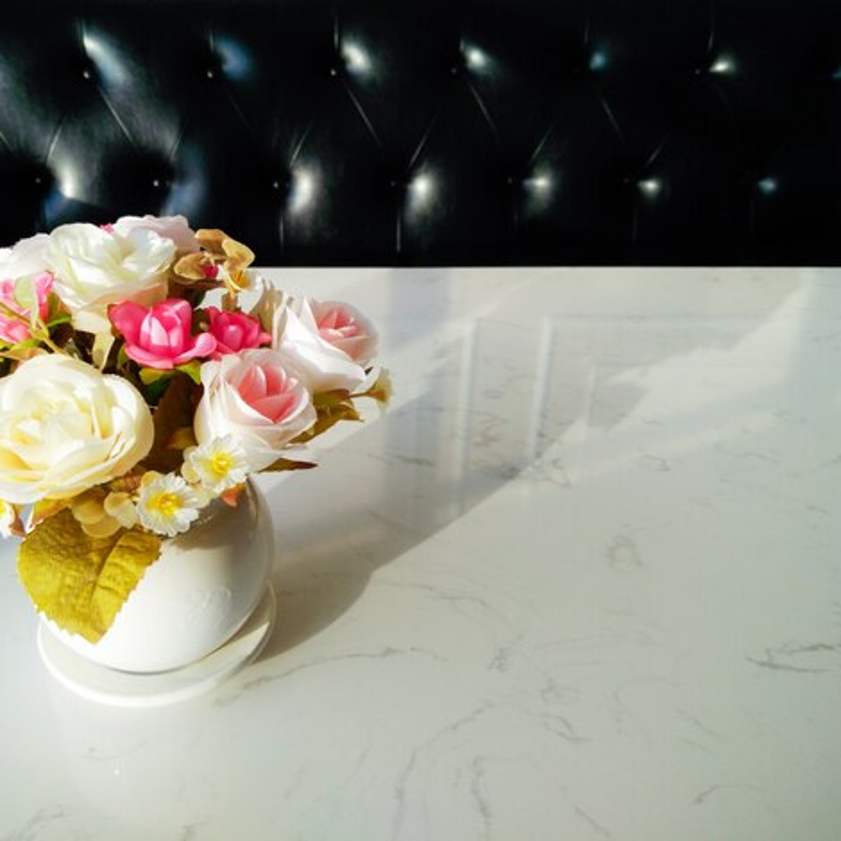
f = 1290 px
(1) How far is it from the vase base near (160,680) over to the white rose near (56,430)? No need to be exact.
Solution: 15 cm
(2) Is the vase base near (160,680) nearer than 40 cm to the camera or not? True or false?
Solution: False
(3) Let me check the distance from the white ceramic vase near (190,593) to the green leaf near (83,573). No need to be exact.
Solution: 5 cm
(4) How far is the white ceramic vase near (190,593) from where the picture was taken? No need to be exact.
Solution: 50 cm
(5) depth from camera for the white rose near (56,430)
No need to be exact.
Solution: 43 cm
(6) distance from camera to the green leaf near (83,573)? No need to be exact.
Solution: 47 cm
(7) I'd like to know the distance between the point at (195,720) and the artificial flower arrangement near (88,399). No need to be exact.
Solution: 16 cm
